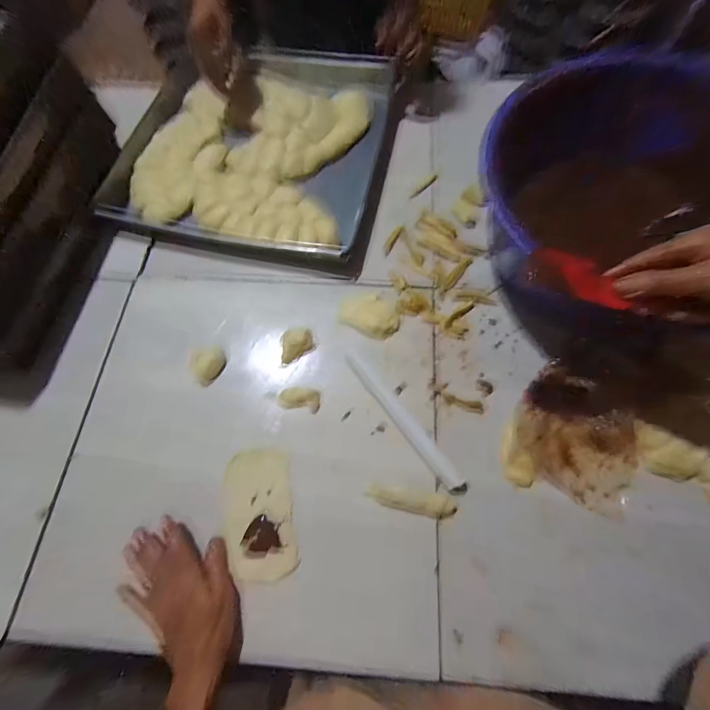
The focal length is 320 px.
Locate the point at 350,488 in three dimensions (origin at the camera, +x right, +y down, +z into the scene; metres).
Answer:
(-0.006, 0.179, 0.432)

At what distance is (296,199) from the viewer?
1.853 ft

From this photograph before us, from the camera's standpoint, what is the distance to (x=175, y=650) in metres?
0.339

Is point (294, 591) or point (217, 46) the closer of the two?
point (294, 591)

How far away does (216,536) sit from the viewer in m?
0.391

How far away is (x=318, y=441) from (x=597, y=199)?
500 millimetres

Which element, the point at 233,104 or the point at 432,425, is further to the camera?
the point at 233,104

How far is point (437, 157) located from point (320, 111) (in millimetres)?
249

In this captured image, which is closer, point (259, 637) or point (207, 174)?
point (259, 637)

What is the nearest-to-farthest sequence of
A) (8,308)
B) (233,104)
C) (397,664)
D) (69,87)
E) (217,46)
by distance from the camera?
(397,664)
(8,308)
(69,87)
(217,46)
(233,104)

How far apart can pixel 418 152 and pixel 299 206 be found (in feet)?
0.848

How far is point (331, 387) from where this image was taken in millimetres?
459

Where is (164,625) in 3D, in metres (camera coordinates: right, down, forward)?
(-0.207, 0.295, 0.350)

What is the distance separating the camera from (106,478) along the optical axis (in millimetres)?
456

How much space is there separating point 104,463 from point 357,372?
385mm

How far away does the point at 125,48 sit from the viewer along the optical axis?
590 millimetres

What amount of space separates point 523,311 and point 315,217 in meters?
0.372

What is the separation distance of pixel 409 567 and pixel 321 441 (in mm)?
189

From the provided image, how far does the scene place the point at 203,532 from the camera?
1.285ft

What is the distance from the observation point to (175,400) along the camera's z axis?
524 mm

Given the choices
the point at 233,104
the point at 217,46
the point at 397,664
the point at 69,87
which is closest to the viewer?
the point at 397,664

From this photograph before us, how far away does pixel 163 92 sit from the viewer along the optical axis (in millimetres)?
649

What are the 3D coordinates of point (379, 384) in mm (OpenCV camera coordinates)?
(36, 42, 464)
